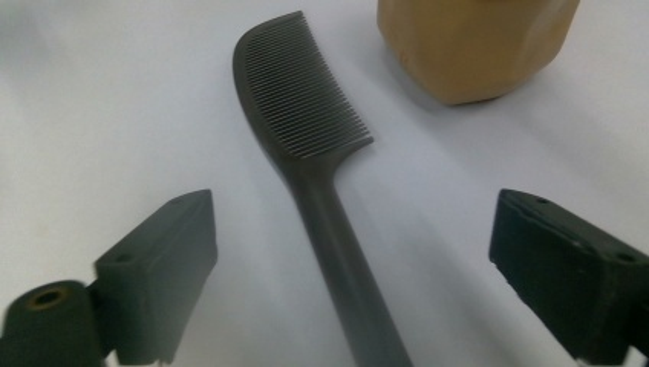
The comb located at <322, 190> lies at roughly 151 millimetres from the camera.
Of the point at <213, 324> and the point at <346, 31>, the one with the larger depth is the point at <346, 31>.
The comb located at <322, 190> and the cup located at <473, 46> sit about 85 millimetres from each other.
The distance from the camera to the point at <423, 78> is 155 millimetres.
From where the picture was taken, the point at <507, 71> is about 138 millimetres away.
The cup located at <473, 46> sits 128 millimetres from the camera.
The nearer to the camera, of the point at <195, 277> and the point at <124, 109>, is the point at <195, 277>.
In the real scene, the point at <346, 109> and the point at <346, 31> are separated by 54 millimetres, point to point.
